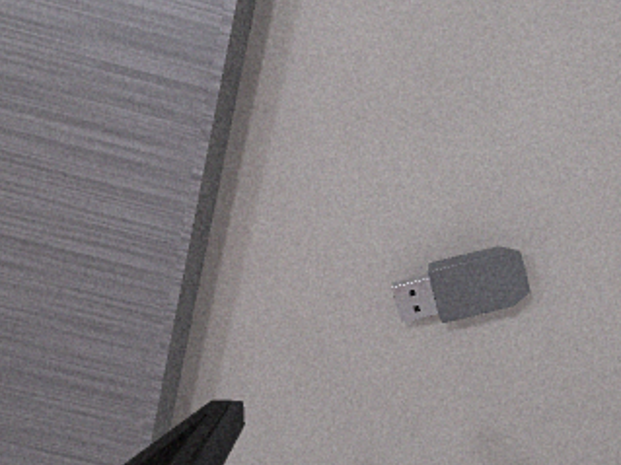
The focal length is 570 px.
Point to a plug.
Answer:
(464, 286)

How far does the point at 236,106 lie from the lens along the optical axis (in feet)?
0.578

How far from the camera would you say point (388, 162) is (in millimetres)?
170

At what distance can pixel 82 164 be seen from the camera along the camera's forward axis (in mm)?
188

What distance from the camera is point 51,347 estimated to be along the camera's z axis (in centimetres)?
20.7

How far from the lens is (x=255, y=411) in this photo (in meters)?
0.203

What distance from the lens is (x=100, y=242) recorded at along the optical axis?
7.64 inches

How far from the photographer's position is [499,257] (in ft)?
0.533
